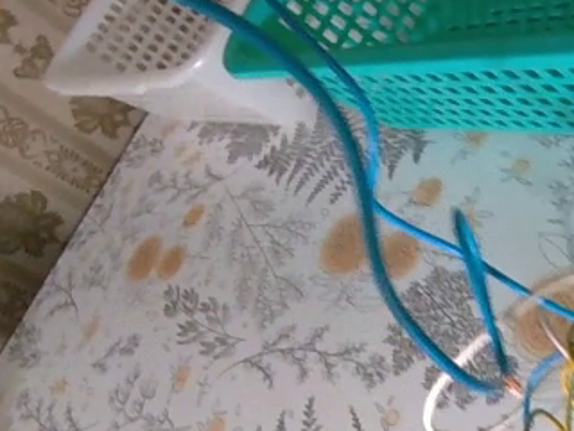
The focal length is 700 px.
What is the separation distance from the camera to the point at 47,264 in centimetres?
75.4

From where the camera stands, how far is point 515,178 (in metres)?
0.345

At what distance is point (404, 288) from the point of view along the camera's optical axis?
0.362 metres

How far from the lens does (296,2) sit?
0.412 m

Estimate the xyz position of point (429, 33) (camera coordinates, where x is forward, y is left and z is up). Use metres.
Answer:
(0.446, -0.092, 0.118)

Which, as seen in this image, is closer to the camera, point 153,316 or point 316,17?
point 316,17

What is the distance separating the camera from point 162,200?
0.599 meters

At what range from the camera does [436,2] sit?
1.481ft

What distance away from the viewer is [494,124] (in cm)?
34.8

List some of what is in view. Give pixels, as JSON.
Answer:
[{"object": "blue cable", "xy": [350, 130]}]

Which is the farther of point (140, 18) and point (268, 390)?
point (140, 18)

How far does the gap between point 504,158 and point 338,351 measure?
13.5 centimetres

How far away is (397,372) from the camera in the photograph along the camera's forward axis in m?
0.337

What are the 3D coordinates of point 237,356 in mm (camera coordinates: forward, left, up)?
(429, 28, -84)

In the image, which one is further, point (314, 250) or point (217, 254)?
point (217, 254)

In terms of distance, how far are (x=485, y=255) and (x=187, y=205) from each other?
11.45 inches

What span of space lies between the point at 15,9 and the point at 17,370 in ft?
1.096

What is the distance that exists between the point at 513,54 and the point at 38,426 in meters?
0.462
